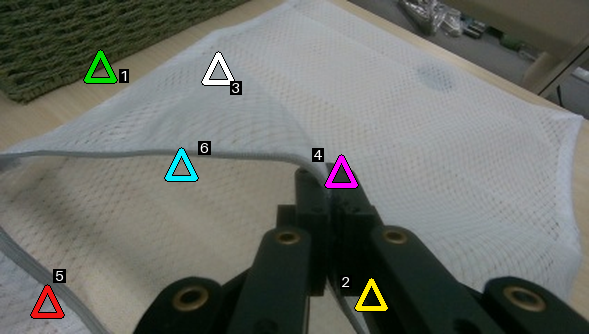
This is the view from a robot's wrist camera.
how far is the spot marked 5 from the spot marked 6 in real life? Roughly 11.2 cm.
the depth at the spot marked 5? Roughly 16.5 cm.
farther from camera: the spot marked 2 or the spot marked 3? The spot marked 3, by depth.
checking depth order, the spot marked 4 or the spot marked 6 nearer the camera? The spot marked 4.
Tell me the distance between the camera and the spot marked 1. It's roughly 27.9 cm from the lens.
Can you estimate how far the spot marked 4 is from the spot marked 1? Roughly 27.6 cm.
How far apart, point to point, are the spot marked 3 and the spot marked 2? approx 27.7 cm
